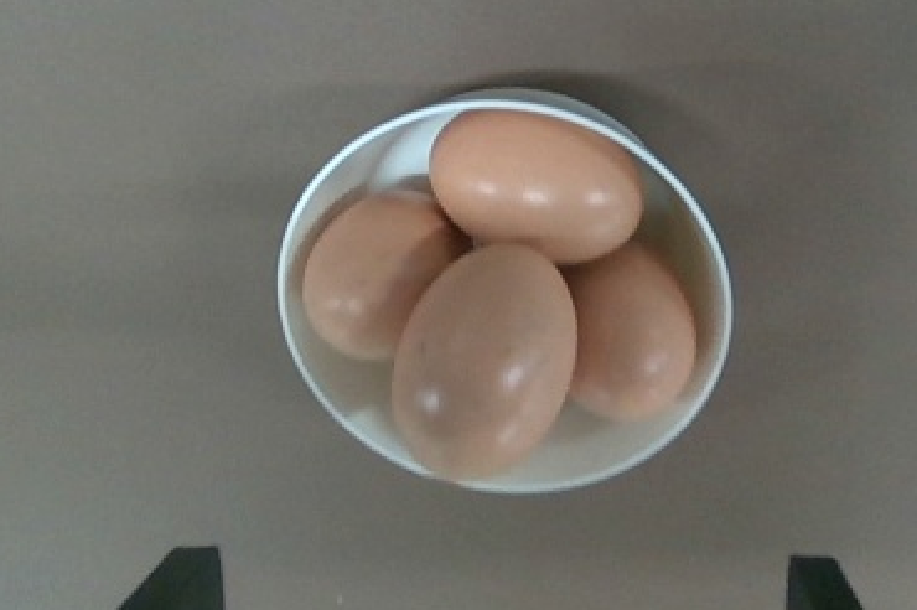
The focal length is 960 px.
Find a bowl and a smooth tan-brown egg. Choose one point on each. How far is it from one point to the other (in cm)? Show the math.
Bowl: pixel (583, 452), depth ≈ 27.7 cm
Smooth tan-brown egg: pixel (633, 311), depth ≈ 25.2 cm
Difference across the image ≈ 4.5 cm
Depth difference = 27.7 − 25.2 = 2.5 cm
Total distance = √(difference across the image² + depth difference²) = √(4.5² + 2.5²) = 5.1 cm
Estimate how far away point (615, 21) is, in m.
0.264
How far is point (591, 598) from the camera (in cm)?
36.1
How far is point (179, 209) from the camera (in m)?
0.296
